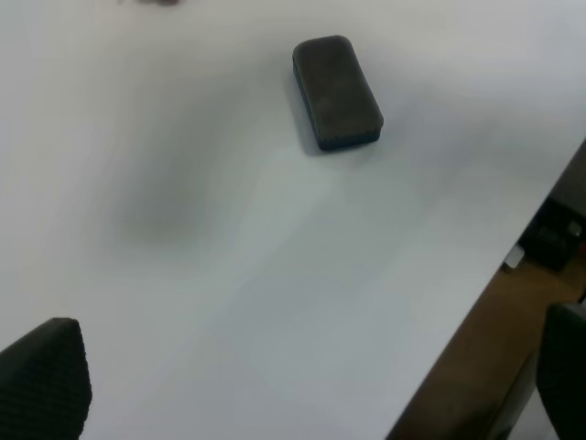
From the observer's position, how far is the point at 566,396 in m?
0.109

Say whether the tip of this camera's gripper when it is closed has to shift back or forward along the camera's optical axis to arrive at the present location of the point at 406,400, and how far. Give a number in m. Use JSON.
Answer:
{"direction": "forward", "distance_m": 0.233}

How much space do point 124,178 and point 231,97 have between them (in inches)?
4.78

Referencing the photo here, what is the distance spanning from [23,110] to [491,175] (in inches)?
15.87

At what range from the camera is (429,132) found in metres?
0.476

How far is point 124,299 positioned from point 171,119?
6.78 inches

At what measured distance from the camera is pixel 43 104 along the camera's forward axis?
500 millimetres

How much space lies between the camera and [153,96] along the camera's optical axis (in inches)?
19.87

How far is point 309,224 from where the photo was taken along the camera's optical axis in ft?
1.401

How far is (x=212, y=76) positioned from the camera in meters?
0.518

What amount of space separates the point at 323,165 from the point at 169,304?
0.166 metres

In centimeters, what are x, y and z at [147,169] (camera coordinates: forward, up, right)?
(45.9, 4.3, -12.1)

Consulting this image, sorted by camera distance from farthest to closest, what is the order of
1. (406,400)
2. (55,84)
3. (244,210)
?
(55,84)
(244,210)
(406,400)

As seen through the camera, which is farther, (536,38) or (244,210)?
(536,38)

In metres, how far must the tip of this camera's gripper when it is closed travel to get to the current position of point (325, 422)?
0.246

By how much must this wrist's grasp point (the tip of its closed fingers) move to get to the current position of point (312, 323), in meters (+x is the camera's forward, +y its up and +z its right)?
(0.262, -0.042, 0.008)

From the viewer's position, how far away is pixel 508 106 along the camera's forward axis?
492 mm

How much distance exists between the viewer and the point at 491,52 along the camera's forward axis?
0.531 meters

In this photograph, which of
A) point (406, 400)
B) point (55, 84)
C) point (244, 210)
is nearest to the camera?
point (406, 400)

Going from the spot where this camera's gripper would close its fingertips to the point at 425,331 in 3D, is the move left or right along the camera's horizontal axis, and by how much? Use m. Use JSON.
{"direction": "right", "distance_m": 0.084}

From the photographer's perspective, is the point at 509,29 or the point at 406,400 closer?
the point at 406,400

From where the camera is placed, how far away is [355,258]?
41.0cm

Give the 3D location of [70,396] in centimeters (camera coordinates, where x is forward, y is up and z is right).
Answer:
(11.2, -3.5, -4.5)

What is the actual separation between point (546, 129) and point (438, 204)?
0.127 m

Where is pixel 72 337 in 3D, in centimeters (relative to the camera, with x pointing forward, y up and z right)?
(11.4, -2.4, -4.5)

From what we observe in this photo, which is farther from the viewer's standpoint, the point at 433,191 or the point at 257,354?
the point at 433,191

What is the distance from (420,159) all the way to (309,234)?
118 millimetres
